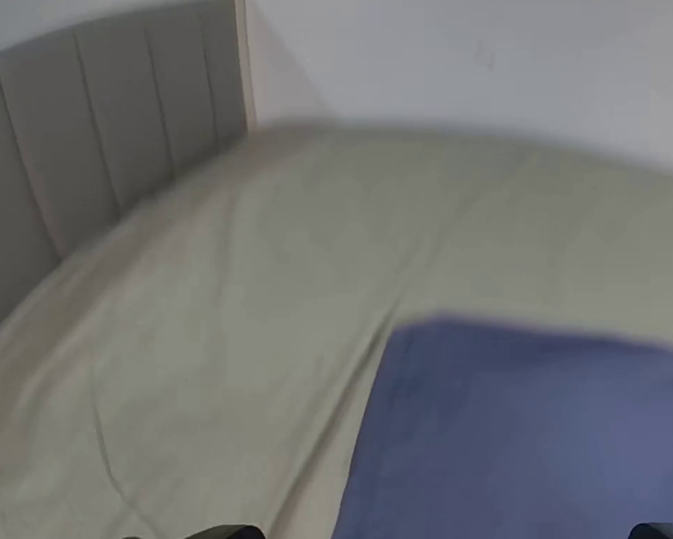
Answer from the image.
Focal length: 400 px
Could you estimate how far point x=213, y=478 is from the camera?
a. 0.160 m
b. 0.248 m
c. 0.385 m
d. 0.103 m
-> b
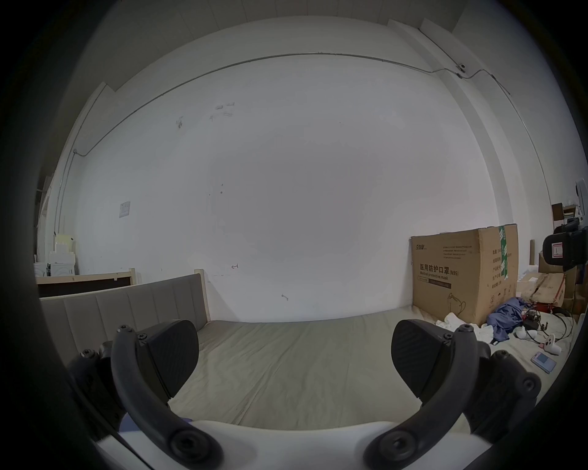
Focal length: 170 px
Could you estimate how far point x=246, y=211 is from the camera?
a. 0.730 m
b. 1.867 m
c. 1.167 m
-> c
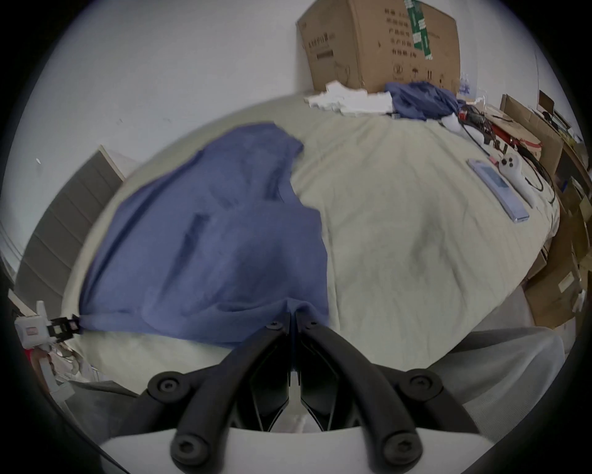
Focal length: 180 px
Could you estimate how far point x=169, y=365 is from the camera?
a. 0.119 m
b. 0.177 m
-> a
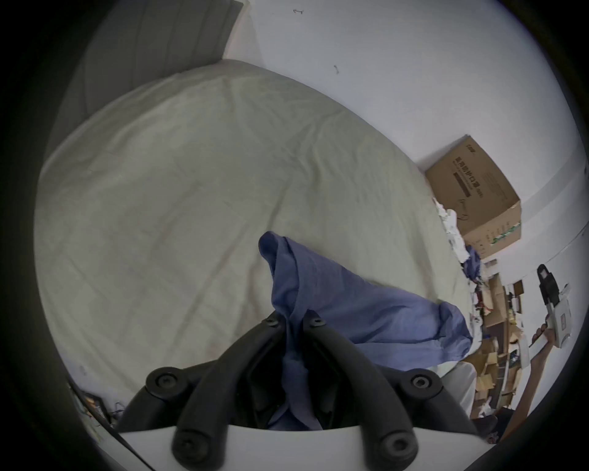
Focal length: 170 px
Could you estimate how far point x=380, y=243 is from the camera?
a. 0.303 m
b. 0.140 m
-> a
